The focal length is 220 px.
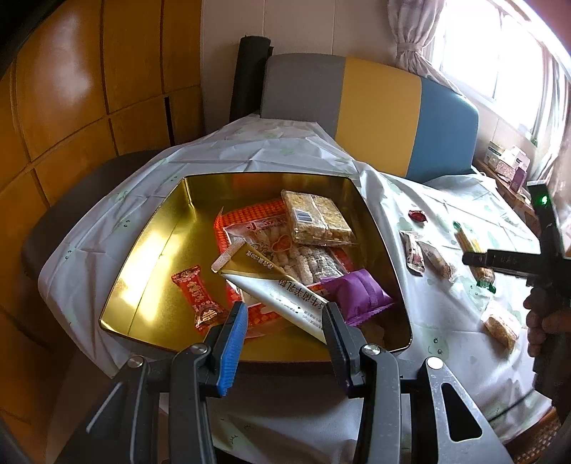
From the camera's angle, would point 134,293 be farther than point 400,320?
Yes

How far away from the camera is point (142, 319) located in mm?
198

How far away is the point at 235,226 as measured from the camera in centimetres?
29.3

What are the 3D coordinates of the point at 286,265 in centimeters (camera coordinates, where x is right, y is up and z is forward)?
(0.2, -1.8, 23.8)

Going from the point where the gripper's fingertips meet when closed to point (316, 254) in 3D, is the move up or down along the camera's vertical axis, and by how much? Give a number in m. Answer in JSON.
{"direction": "up", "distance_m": 0.029}

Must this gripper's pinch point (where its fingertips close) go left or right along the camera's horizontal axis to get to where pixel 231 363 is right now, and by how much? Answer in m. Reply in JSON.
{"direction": "left", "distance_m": 0.021}

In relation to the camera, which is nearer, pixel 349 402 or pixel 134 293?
pixel 349 402

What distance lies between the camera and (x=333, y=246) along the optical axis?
0.255m

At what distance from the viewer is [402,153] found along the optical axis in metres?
0.851

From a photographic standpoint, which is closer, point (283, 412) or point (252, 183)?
point (283, 412)

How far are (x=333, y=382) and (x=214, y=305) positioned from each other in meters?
0.135

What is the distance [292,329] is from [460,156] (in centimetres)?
116.5

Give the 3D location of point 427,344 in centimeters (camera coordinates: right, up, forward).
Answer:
(15.5, -10.4, 18.4)

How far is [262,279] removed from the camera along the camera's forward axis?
188mm

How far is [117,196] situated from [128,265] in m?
0.310

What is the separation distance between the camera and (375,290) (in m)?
0.177

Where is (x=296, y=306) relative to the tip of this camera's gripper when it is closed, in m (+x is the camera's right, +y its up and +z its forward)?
(0.010, -0.013, 0.050)

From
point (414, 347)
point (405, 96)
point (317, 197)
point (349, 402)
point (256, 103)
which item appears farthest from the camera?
point (256, 103)

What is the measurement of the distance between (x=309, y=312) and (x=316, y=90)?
100.1cm

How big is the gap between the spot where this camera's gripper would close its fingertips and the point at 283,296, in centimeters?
5.2

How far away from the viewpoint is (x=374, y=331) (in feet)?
0.625

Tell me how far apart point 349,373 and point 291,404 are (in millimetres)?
121

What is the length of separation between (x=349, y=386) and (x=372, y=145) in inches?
40.89

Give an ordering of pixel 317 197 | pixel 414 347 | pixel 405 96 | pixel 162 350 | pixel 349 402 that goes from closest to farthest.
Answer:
pixel 162 350 < pixel 349 402 < pixel 414 347 < pixel 317 197 < pixel 405 96

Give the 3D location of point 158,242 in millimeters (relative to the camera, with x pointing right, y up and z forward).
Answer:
(-170, 8, 261)

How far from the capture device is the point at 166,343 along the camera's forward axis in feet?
0.600

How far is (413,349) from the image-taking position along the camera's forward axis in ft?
0.590
